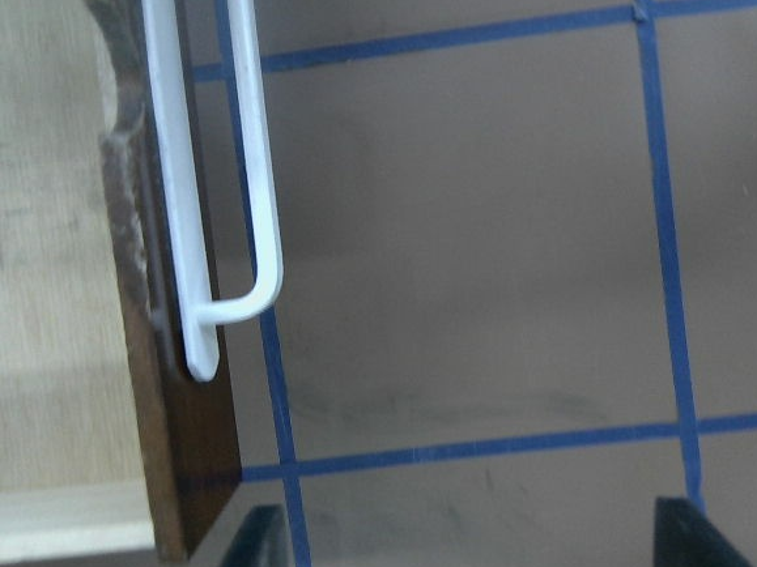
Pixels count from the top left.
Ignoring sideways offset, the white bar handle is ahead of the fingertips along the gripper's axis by 62 mm.
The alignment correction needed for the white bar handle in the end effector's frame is 91 mm to the left and 45 mm up.
